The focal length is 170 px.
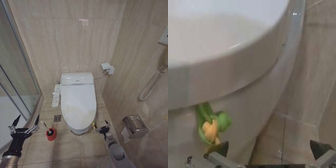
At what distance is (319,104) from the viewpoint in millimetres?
836

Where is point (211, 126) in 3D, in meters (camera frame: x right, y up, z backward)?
(-0.047, -0.037, -0.197)

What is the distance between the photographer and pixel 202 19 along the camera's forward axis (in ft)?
0.771

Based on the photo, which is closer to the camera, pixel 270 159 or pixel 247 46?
pixel 247 46

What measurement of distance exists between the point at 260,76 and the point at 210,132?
0.362 feet

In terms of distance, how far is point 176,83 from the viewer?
0.172 meters

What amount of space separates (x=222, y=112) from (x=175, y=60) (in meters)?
0.075

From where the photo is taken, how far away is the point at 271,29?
0.257m

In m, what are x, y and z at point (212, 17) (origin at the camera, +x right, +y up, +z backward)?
(-0.055, 0.070, -0.244)

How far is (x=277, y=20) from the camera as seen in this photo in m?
0.270

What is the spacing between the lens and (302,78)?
827 millimetres

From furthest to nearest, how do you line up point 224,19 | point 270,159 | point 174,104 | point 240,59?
point 270,159 > point 224,19 > point 240,59 > point 174,104

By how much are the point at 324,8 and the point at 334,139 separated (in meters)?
0.419

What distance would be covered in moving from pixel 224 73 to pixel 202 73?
2.7 centimetres

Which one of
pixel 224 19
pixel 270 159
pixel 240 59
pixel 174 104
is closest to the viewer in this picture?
pixel 174 104

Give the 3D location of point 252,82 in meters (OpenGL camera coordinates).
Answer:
(0.001, 0.001, -0.262)

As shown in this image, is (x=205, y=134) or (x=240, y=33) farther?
(x=240, y=33)

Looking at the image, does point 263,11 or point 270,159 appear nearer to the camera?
point 263,11

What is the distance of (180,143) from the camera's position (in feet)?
0.649

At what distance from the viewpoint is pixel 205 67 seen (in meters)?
0.184

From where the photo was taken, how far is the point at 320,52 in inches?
30.35

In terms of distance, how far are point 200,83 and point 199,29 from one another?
59 mm

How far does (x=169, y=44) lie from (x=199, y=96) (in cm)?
5.1
